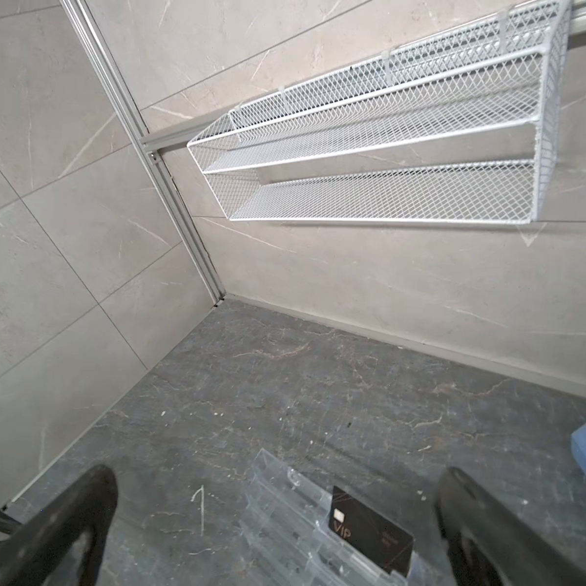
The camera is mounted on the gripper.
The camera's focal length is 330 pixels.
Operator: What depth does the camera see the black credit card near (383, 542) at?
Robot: 31.7 centimetres.
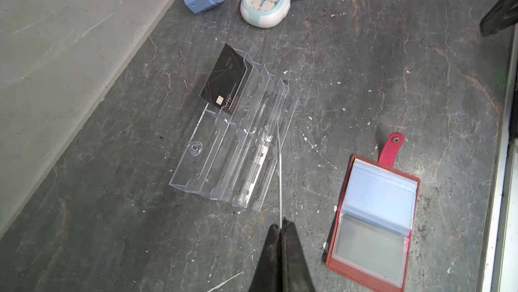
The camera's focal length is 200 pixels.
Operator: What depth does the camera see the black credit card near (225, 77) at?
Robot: 30.1 centimetres.
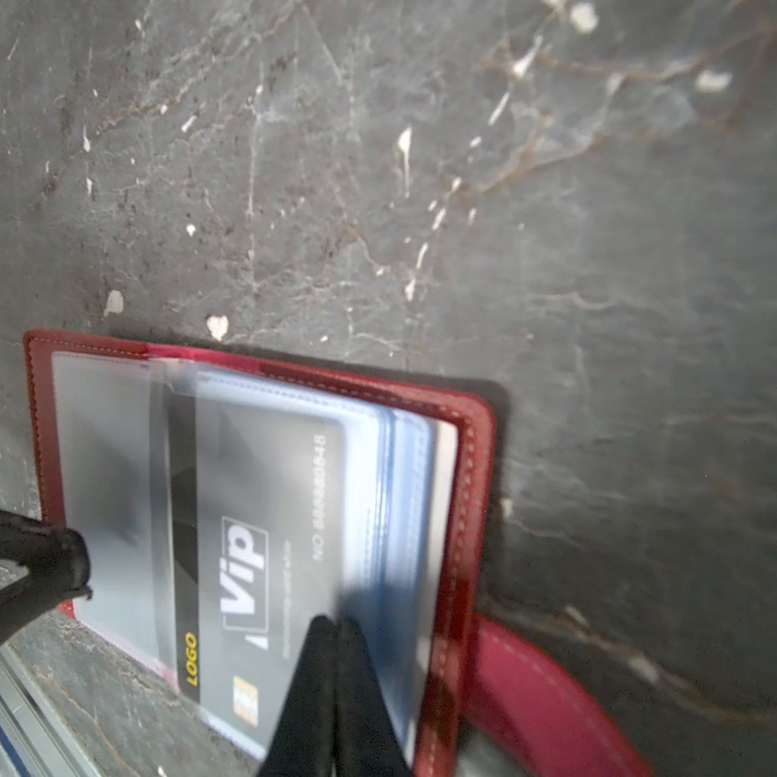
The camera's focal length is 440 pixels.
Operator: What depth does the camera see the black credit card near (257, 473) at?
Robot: 10.4 centimetres.
